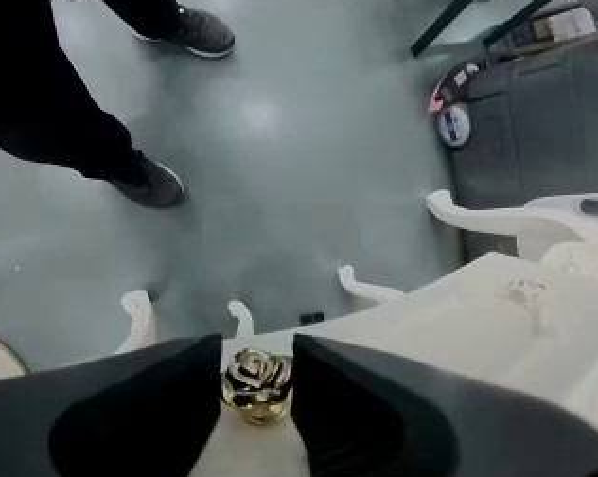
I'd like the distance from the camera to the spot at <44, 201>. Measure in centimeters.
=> About 58.5 centimetres
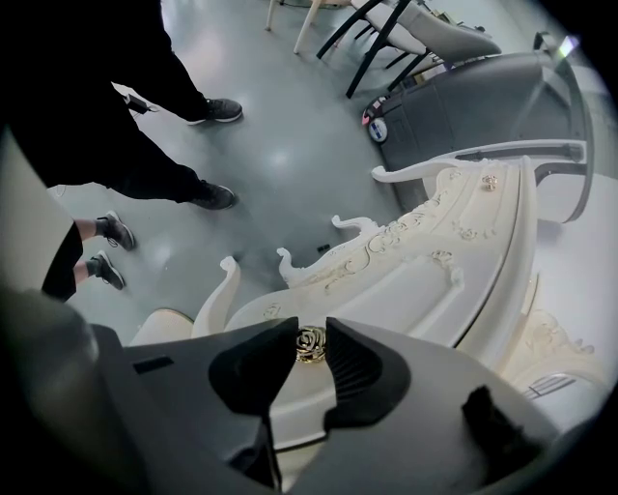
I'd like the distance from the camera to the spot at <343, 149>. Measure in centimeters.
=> About 71.6 centimetres
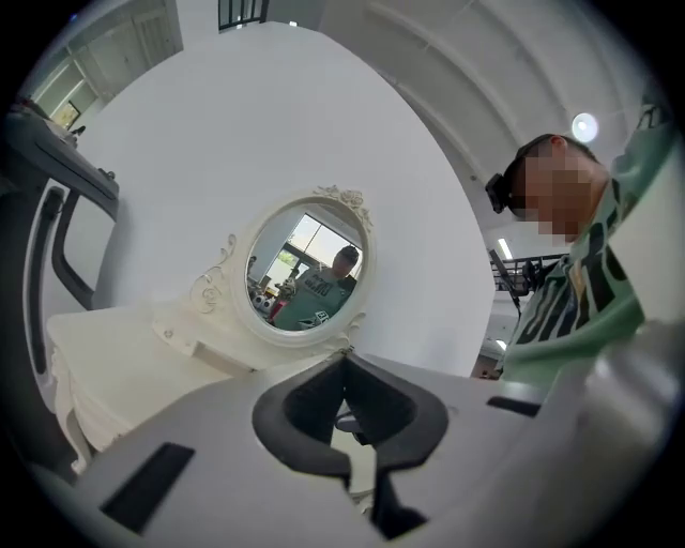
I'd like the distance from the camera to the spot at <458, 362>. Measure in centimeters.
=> About 101.3 centimetres
